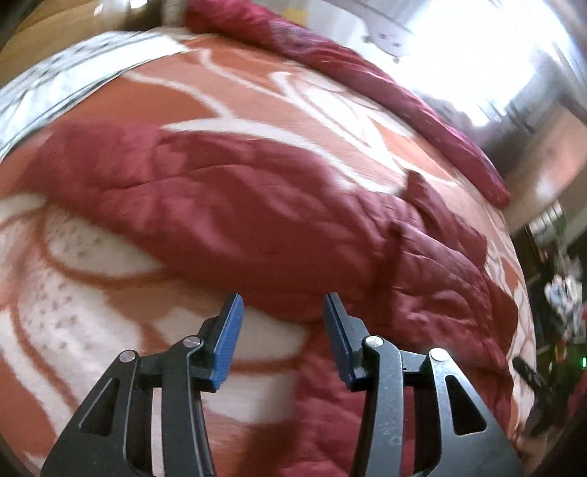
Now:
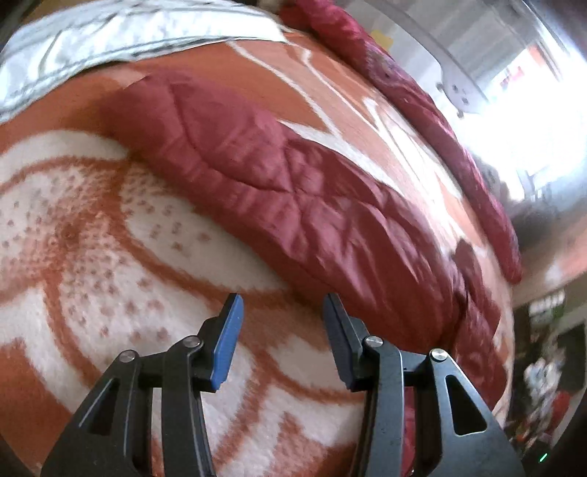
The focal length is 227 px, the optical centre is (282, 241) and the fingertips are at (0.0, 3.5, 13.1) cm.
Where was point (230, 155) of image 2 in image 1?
[101, 172]
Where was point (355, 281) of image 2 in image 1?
[212, 238]
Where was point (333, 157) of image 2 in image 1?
[196, 137]
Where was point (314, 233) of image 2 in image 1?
[167, 207]
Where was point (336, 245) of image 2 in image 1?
[189, 211]
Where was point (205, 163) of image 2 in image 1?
[85, 185]
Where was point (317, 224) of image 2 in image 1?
[170, 198]
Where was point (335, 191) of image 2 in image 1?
[196, 164]
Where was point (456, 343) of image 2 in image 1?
[396, 284]
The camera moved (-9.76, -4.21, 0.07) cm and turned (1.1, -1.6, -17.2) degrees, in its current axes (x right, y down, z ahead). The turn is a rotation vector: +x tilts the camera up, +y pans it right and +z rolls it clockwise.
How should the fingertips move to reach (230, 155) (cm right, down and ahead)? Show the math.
In image 1: (101, 172)
Lens distortion: too large to triangulate
Depth by eye ≈ 16.0 cm
Right of the camera ≈ -3.9 cm
Down from the camera ≈ -6.5 cm
Offset = (right, down, depth) - fingertips = (-3.9, -6.5, 16.0) - (0.0, 3.5, 13.1) = (-3.9, -10.0, 2.9) cm
Is that point where the fingertips would close? no
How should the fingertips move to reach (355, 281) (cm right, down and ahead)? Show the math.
In image 1: (212, 238)
Lens distortion: small
With the camera's turn undone = (212, 238) rotated by (-1.1, 1.6, 17.2) degrees = (222, 223)
Disparity in x = 222 - 355 = -133 px
Pixels from centre = 222 - 282 = -60 px
Depth = (focal length * move right - pixels from centre * move ahead) / disparity = (227 * (-9.76) - (-60) * 0.07) / (-133) = (-2215.52 - (-4.2)) / (-133) = -2211.32 / (-133) = 16.6 cm
Right of the camera ≈ 5.6 cm
Down from the camera ≈ 3.1 cm
Offset = (right, down, depth) - fingertips = (5.6, 3.1, 16.6) - (0.0, 3.5, 13.1) = (5.6, -0.4, 3.5) cm
Is that point where the fingertips would close? no
